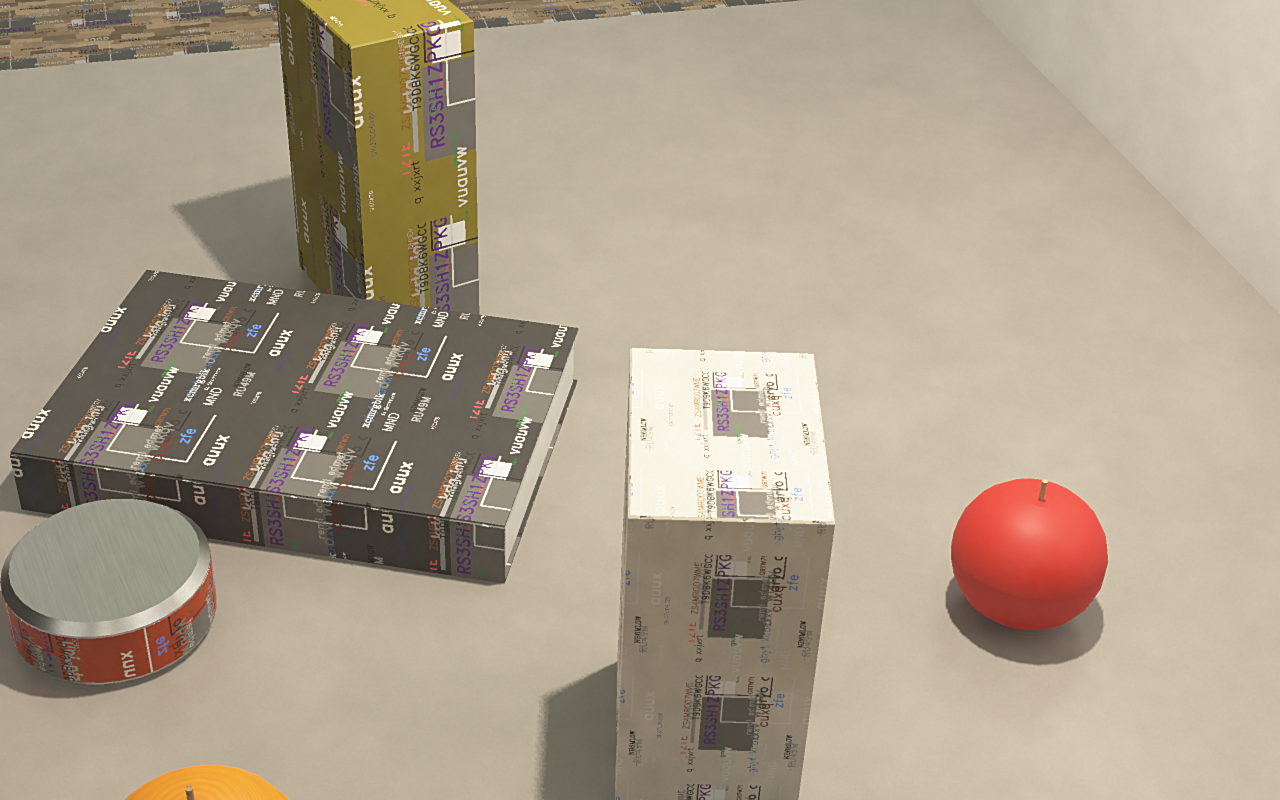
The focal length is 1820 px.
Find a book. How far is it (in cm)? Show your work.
Location: (310, 422)
Edges: (62, 382), (549, 457)
Span in the image = √((549 − 62)² + (457 − 382)²) = 493 px
True span ≈ 23.2 cm
Depth = focal length × true span ÷ span in the image = 1820 × 23.2 ÷ 493 = 85.6 cm
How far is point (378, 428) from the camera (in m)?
0.838
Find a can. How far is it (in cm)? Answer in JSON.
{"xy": [109, 591], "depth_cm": 74.2}
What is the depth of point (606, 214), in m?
1.061
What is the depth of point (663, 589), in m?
0.614
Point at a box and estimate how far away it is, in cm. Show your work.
Location: (720, 574)
Edges: (621, 572), (826, 581)
Span in the image = √((826 − 621)² + (581 − 572)²) = 205 px
True span ≈ 6.9 cm
Depth = focal length × true span ÷ span in the image = 1820 × 6.9 ÷ 205 = 61.3 cm
